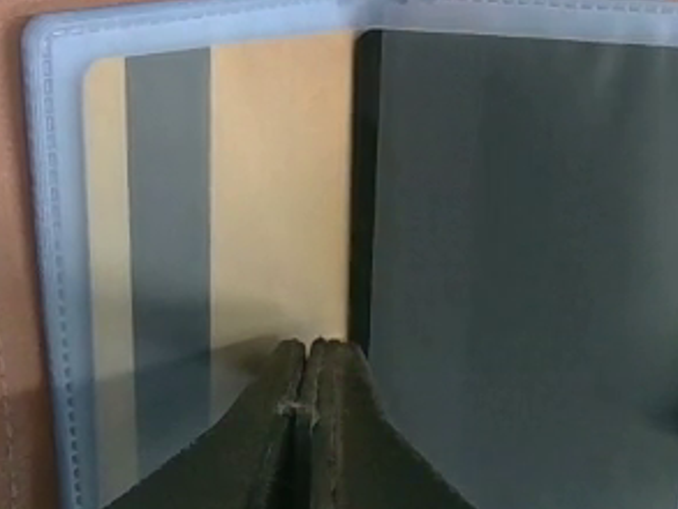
Distance of point (202, 385) from camera < 6 centimetres? True or false?
False
Distance between point (674, 163) and point (209, 237) please
Use cm. Leave out the unit.
6.1
Compute the depth of point (209, 237) in camera coordinates. Use cm. Leave out the unit.
13.4
